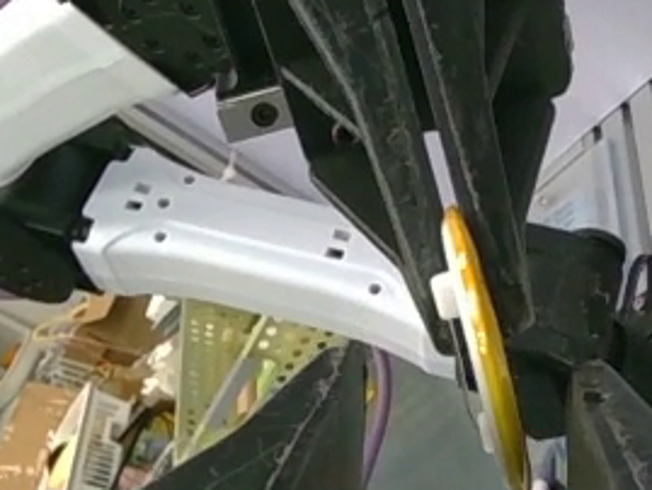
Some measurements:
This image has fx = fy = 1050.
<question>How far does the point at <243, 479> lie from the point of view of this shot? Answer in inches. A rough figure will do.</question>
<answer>4 inches</answer>
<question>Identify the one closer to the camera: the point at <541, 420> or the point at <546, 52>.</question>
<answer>the point at <546, 52></answer>
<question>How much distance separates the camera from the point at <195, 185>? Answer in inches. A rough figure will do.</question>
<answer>21 inches</answer>
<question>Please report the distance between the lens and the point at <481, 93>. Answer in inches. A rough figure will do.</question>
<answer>7 inches</answer>
